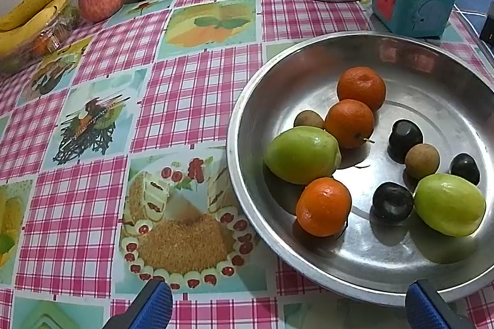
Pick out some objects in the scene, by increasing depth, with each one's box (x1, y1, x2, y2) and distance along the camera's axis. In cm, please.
1. green fruit: [414, 174, 486, 237], 17.1 cm
2. orange tangerine: [296, 178, 352, 237], 17.9 cm
3. black plum: [372, 182, 413, 223], 18.8 cm
4. green fruit: [264, 126, 341, 185], 19.1 cm
5. black plum: [450, 153, 480, 185], 19.8 cm
6. small brown fruit: [405, 143, 440, 180], 20.0 cm
7. orange tangerine: [324, 99, 374, 149], 20.7 cm
8. black plum: [388, 119, 424, 163], 21.4 cm
9. orange tangerine: [337, 66, 386, 111], 21.9 cm
10. small brown fruit: [294, 110, 324, 129], 22.2 cm

